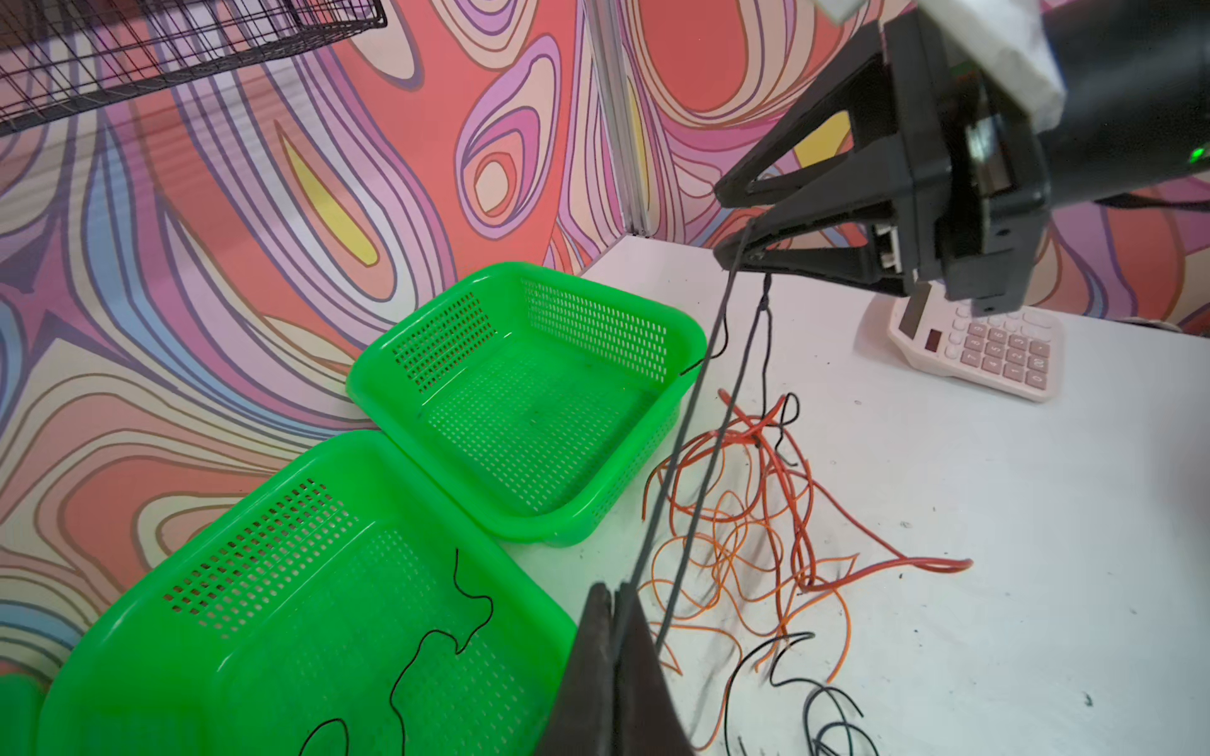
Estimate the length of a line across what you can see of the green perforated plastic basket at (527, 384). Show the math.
Actual size: about 27.2 cm
Opposite edges: (443, 487), (598, 284)
Apparent size = sqrt((598 - 443)^2 + (487 - 284)^2) = 255 px
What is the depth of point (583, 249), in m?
0.763
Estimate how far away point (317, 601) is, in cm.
40.4
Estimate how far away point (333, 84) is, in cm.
43.2
